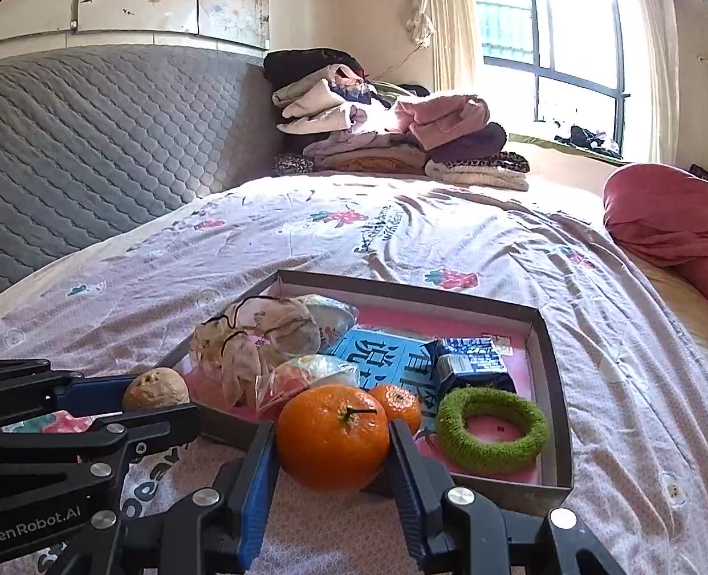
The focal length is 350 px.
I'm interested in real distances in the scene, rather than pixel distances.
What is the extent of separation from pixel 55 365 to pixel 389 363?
355mm

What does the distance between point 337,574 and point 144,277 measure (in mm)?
481

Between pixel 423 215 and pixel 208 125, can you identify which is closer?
pixel 423 215

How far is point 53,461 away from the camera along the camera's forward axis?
0.07m

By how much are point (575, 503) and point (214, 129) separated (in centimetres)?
127.8

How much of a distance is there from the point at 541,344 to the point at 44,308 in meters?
0.64

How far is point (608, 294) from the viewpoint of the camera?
1.375 ft

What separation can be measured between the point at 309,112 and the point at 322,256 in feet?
3.29

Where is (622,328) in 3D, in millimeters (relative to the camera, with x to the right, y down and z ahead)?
(340, 36, 345)

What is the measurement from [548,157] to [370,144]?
1899 millimetres

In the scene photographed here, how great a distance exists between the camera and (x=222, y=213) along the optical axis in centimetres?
74.0

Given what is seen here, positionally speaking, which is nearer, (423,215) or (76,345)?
(76,345)

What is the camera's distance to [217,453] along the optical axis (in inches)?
7.92

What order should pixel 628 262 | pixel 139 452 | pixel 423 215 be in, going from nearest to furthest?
pixel 139 452, pixel 628 262, pixel 423 215

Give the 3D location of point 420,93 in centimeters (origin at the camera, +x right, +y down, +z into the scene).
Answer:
(52.2, -152.3, 238.9)

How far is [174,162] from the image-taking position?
89.7cm

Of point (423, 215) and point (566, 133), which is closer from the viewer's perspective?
point (423, 215)

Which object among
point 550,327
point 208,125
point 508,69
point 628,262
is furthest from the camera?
point 508,69

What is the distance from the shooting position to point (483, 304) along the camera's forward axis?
35.0 centimetres

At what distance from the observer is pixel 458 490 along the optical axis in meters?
0.07

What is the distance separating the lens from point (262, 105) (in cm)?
128.4

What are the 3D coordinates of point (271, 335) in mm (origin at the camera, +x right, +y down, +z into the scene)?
(-61, 35, 252)

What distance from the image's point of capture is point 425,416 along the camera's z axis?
0.776 feet
